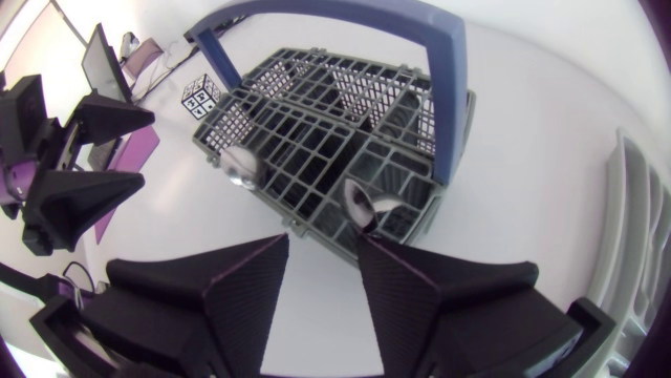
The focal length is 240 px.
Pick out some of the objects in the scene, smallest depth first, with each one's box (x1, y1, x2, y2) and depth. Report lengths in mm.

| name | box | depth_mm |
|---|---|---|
| metal spoon | [220, 145, 265, 190] | 147 |
| gray dishwasher cutlery basket | [193, 48, 454, 259] | 173 |
| white marker cube | [181, 74, 221, 120] | 406 |

